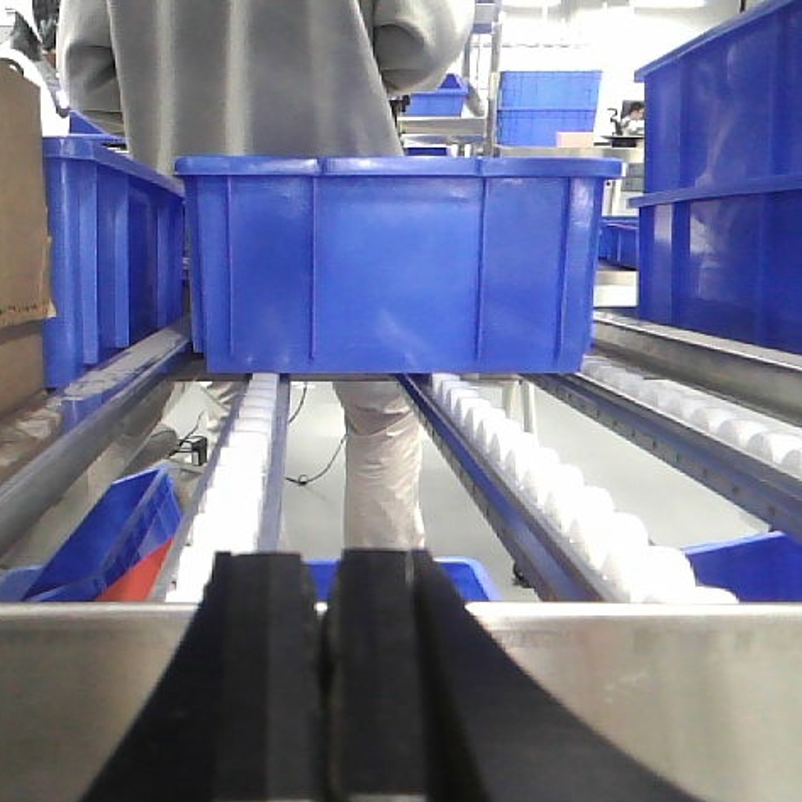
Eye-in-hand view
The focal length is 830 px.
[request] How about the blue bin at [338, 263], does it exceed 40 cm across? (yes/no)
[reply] no
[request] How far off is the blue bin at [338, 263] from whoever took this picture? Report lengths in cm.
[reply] 66.5 cm
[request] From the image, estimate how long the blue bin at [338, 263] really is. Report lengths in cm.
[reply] 32.4 cm
